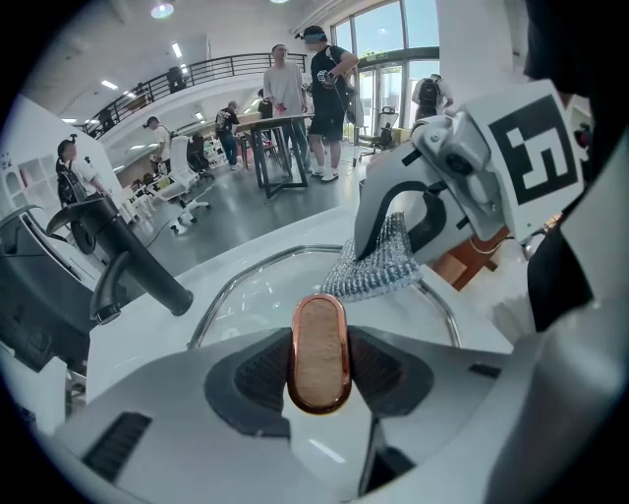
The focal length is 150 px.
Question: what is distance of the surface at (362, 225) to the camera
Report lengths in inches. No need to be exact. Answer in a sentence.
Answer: The surface at (362, 225) has a depth from the camera of 5 in.

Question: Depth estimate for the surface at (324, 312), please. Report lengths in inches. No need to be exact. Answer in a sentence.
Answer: Looking through the camera, the surface at (324, 312) is about 4 in away.

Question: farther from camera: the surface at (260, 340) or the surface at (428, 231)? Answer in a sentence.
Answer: Comparing the surface at (428, 231) and the surface at (260, 340), the more distant object is the surface at (428, 231).

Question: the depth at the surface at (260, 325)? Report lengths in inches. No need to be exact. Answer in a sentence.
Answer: The surface at (260, 325) has a depth from the camera of 6 in.

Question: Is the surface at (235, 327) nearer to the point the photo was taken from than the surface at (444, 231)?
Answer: nope

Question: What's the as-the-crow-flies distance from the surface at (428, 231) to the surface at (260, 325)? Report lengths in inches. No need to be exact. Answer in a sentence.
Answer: A string stretched from the surface at (428, 231) to the surface at (260, 325) would measure 8 in.

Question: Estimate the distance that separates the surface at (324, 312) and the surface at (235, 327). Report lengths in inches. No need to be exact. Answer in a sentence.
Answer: Going straight from the surface at (324, 312) to the surface at (235, 327) covers 5 in.

